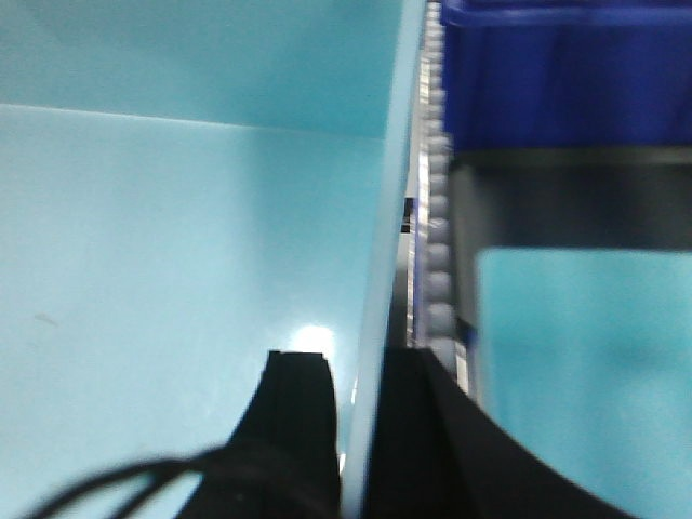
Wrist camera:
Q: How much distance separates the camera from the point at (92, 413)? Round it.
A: Approximately 21 centimeters
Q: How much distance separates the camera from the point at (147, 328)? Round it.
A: Approximately 21 centimeters
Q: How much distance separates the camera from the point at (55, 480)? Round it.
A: Approximately 21 centimeters
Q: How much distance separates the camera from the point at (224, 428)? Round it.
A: Approximately 20 centimeters
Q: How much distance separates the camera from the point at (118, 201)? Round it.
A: Approximately 22 centimeters
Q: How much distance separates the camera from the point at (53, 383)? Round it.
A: Approximately 21 centimeters
